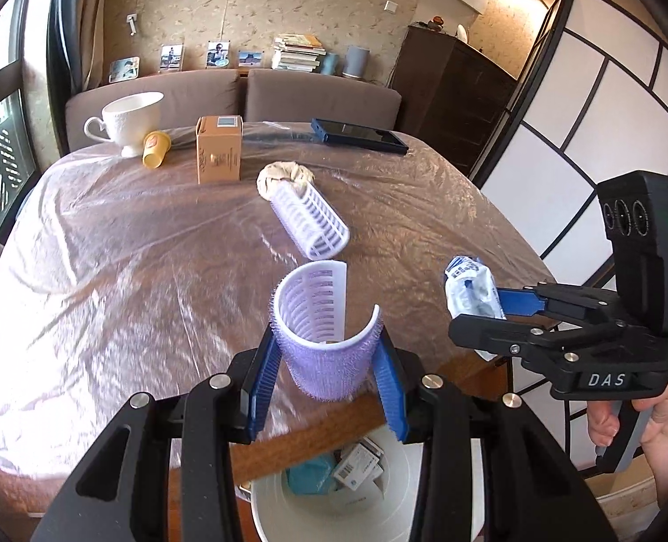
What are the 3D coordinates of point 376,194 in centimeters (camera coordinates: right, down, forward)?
(5.0, -9.0, 31.1)

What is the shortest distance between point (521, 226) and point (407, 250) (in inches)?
40.76

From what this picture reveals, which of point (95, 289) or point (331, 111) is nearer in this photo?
point (95, 289)

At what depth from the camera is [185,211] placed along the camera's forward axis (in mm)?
219

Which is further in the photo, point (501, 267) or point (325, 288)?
point (501, 267)

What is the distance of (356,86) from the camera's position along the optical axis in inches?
49.76

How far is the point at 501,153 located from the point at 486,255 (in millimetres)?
987

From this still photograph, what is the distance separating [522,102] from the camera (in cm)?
76.6

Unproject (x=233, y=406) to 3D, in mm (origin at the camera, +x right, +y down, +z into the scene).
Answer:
(-29, 40, 69)

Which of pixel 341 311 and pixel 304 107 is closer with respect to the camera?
pixel 341 311

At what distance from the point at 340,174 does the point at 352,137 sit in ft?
0.32

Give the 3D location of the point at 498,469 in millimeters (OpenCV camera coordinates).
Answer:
(43, 51, 47)

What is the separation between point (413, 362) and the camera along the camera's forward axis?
0.295 ft

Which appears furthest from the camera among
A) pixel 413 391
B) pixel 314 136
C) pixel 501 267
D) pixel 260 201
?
pixel 314 136

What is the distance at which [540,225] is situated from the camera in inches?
34.83

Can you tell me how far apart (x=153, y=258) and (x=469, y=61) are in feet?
6.11

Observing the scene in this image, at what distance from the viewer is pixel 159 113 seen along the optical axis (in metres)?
0.24

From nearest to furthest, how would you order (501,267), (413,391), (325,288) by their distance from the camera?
(413,391) → (325,288) → (501,267)

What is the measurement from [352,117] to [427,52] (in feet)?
2.26

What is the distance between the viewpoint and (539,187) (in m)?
0.84

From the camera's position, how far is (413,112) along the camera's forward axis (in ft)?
4.85

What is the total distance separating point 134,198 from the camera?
0.699 ft

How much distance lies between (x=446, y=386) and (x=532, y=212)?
1.18m
